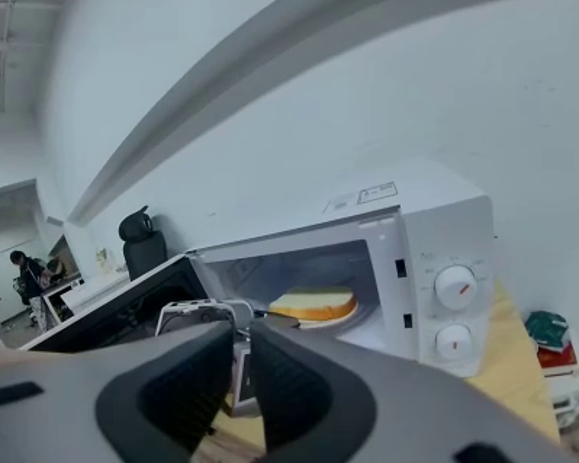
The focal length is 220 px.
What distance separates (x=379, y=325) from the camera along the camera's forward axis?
1.115 feet

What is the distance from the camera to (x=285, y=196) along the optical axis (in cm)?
79.7

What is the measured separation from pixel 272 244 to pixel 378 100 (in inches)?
21.72

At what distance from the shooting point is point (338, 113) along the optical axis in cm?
62.4

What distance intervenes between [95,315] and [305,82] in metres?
0.796

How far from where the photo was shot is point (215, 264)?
40.2 cm

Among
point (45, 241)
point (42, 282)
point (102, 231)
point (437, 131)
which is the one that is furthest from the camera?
point (45, 241)

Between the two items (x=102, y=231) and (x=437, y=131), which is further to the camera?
(x=102, y=231)

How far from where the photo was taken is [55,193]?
1732 mm

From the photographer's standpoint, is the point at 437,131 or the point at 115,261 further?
the point at 115,261

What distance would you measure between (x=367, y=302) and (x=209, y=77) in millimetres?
871

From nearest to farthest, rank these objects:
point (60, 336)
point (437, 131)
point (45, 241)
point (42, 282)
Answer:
1. point (60, 336)
2. point (437, 131)
3. point (42, 282)
4. point (45, 241)

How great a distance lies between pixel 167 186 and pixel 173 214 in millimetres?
161

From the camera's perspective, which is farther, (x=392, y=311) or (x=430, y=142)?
(x=430, y=142)

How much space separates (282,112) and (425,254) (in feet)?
2.153

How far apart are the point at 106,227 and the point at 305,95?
2007 millimetres

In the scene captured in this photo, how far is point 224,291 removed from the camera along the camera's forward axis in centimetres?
41.5

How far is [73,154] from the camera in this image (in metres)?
1.156

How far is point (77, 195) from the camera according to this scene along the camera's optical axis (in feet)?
4.426

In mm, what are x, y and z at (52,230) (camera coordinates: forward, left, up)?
(2552, 4230, -63)

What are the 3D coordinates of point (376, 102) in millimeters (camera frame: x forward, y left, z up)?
(572, -265, 364)

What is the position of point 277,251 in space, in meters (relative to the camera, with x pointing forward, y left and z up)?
(0.303, 0.016, -0.028)

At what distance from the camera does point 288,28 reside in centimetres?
54.1
